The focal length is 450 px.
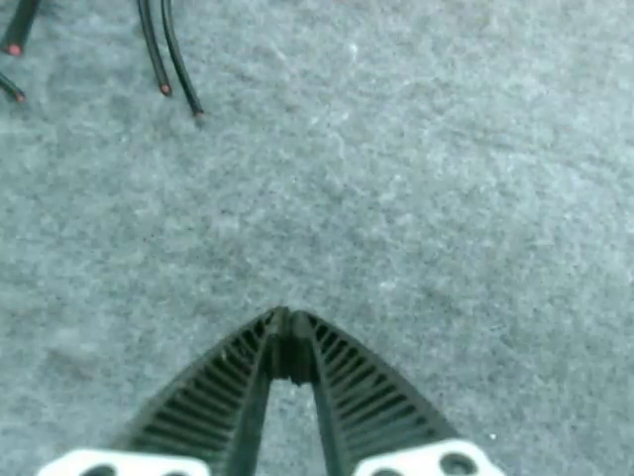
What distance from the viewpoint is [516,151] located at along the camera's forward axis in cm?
18.3

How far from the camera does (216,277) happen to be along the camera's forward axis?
0.15m

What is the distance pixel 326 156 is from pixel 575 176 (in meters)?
0.10

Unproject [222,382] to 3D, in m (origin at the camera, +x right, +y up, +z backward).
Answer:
(-0.023, -0.031, -0.096)

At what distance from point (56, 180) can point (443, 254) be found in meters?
0.13

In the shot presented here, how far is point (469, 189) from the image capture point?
173 mm

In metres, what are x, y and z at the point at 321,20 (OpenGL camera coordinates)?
(-0.003, 0.087, -0.179)

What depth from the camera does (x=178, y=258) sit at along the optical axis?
5.76 inches

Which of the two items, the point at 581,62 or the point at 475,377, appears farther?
the point at 581,62

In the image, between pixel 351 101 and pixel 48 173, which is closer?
pixel 48 173

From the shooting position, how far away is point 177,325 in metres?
0.14

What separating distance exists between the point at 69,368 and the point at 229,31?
129 millimetres

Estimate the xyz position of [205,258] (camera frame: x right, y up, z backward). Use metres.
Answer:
(-0.041, -0.006, -0.148)

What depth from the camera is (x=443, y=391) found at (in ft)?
0.51

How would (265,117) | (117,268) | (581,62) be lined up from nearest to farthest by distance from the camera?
(117,268) < (265,117) < (581,62)

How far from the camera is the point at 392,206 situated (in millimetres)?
165

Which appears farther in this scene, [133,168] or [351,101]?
[351,101]

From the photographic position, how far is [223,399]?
0.302ft

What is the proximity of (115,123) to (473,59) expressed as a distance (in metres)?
0.14

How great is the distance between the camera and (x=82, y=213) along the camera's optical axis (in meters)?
0.14

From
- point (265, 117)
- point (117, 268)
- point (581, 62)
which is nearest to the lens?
point (117, 268)

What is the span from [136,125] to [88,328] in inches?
2.71

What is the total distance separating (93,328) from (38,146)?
0.06 m
